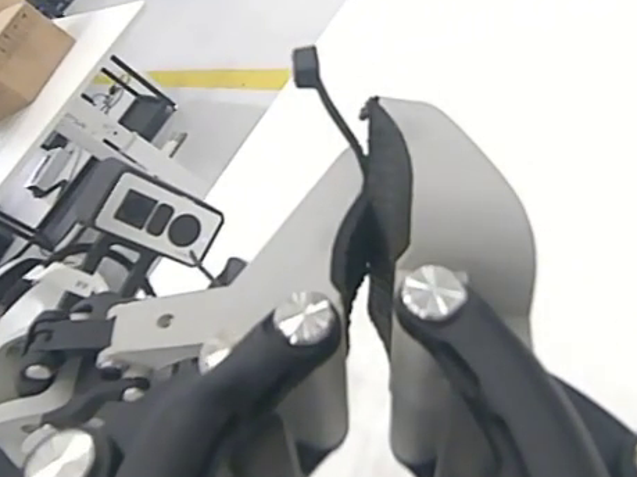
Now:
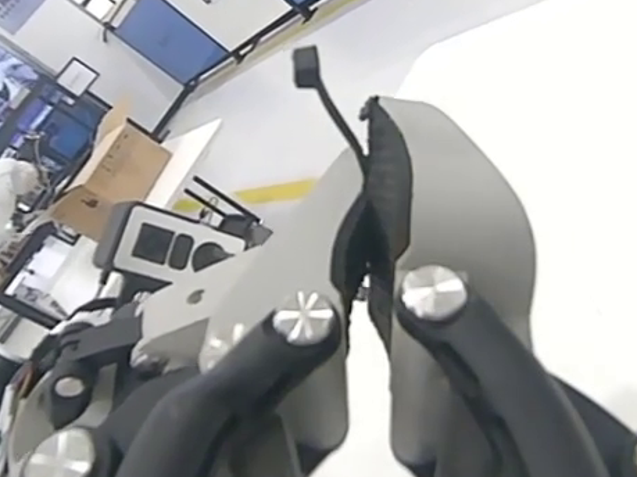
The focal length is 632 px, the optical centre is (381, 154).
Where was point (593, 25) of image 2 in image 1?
out of view
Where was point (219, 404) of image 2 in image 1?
on the gripper
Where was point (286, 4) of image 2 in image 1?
out of view
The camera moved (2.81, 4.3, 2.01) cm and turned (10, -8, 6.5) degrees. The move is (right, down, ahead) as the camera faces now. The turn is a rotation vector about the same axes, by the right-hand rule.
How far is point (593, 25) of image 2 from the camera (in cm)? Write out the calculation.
In image 1: out of view, so can't triangulate
Depth by eye: about 51.8 cm
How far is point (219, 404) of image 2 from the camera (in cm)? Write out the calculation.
In image 1: it moves with the camera, so can't triangulate
Depth by eye: about 7.5 cm
